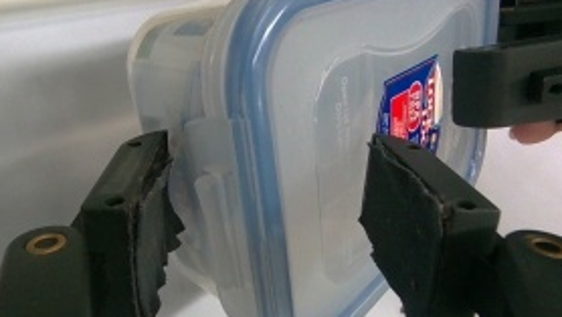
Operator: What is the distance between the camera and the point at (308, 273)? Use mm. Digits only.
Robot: 109
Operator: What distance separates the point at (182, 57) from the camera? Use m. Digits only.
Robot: 0.095
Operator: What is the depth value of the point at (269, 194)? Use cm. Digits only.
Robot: 8.7
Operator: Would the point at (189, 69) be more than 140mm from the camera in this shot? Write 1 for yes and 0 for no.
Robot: 0
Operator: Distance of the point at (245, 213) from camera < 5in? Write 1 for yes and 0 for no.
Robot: 1
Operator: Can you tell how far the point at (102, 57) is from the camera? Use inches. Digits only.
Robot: 7.0
